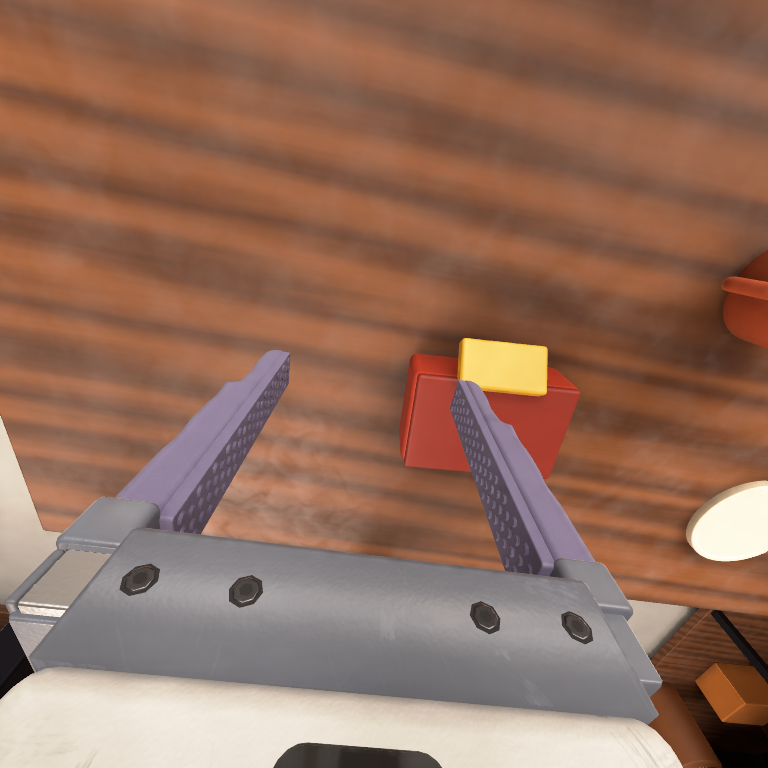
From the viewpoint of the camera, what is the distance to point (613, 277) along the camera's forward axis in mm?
289

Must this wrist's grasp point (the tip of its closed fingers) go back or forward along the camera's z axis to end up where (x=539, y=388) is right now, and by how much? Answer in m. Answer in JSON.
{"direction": "forward", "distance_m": 0.100}

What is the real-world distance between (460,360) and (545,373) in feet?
0.222

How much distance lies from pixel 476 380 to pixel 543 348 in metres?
0.062

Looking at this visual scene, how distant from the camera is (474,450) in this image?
13.0 centimetres

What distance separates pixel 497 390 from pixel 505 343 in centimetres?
3.8

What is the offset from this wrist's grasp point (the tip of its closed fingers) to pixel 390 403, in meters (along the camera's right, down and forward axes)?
(0.012, 0.021, 0.175)

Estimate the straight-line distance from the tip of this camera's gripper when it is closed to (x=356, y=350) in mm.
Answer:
155

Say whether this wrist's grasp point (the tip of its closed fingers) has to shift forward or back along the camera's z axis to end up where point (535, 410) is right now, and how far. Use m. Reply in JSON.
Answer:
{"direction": "forward", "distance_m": 0.115}

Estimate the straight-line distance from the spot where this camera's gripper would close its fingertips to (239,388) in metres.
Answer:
0.065

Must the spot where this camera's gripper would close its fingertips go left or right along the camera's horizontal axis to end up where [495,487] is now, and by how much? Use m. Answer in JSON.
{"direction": "right", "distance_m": 0.040}

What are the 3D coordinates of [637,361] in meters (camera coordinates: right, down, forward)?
(0.239, -0.021, 0.322)

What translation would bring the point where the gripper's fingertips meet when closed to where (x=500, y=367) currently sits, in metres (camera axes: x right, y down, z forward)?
(0.097, -0.012, 0.101)

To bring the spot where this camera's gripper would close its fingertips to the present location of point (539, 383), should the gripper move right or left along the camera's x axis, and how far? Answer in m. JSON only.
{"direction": "right", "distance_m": 0.127}

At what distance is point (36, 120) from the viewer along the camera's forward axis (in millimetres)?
243

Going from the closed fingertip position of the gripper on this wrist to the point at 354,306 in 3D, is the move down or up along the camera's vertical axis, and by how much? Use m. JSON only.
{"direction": "up", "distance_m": 0.067}

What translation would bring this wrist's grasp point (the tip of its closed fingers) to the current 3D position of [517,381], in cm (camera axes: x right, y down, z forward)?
(11.0, -0.1, 10.0)

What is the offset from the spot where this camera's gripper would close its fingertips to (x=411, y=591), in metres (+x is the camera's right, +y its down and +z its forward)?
(0.010, 0.035, -0.113)

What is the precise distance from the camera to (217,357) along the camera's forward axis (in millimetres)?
322

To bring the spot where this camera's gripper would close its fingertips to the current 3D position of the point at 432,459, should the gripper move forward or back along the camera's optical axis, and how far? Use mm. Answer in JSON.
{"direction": "forward", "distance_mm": 135}
